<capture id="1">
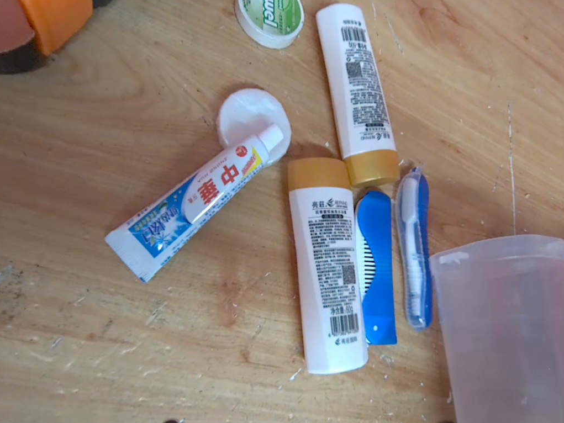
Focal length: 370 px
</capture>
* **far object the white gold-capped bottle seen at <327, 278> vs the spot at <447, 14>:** The spot at <447, 14>.
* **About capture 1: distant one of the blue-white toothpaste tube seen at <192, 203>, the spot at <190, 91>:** The spot at <190, 91>.
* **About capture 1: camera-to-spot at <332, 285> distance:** 211 mm.
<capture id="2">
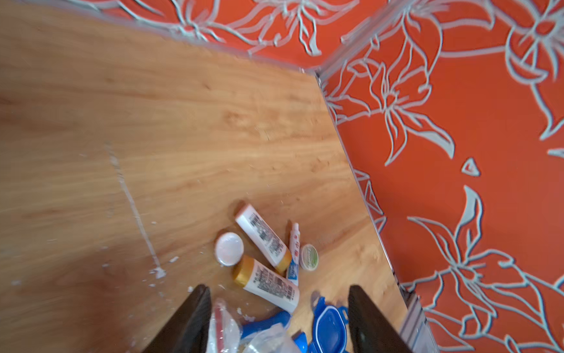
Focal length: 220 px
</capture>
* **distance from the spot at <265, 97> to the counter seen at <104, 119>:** 318 mm.
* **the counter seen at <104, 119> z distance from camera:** 290 mm.
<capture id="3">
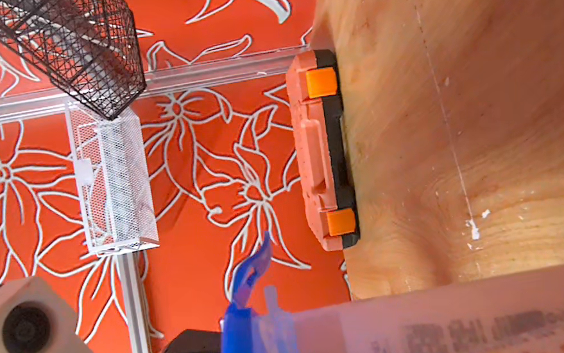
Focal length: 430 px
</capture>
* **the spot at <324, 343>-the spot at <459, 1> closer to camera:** The spot at <324, 343>.
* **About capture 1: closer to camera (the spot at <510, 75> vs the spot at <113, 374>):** The spot at <113, 374>.
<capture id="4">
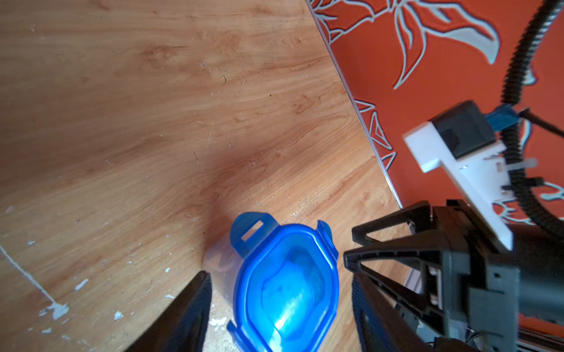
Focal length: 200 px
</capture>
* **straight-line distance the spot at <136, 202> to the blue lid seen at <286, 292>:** 186 mm.
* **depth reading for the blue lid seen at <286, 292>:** 147 mm.
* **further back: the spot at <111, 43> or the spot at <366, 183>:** The spot at <366, 183>.
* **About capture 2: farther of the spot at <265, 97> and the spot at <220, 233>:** The spot at <265, 97>.
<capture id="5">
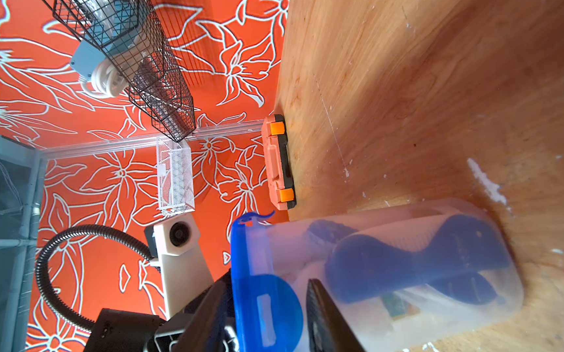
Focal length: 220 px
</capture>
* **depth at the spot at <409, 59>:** 171 mm.
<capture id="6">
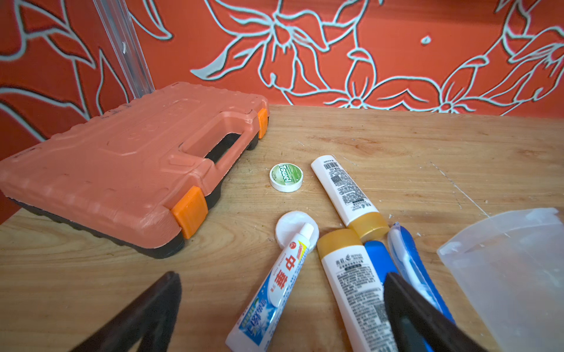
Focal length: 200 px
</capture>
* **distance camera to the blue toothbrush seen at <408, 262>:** 181 mm.
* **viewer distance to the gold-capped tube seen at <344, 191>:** 232 mm.
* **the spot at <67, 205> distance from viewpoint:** 159 mm.
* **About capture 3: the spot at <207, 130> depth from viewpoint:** 902 mm.
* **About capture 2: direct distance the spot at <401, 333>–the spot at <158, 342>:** 676 mm.
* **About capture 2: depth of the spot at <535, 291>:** 490 mm.
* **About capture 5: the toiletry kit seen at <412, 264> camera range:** 116 mm.
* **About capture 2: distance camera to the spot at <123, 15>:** 365 mm.
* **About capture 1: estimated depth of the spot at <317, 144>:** 258 mm.
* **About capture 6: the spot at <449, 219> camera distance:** 237 mm.
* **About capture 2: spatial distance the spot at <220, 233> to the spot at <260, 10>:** 438 mm.
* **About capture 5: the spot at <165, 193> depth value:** 803 mm.
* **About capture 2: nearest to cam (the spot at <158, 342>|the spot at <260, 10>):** The spot at <158, 342>.
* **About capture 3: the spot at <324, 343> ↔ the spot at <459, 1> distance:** 220 mm.
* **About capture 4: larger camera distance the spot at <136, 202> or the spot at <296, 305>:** The spot at <136, 202>.
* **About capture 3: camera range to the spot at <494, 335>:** 107 mm.
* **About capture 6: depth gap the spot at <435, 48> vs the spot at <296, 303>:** 261 mm.
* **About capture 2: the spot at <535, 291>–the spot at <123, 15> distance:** 987 mm.
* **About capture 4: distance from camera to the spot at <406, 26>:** 423 mm.
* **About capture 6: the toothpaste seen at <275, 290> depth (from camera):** 157 mm.
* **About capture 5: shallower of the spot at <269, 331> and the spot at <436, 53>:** The spot at <269, 331>.
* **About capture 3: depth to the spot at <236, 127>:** 904 mm.
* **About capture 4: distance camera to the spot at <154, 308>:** 206 mm.
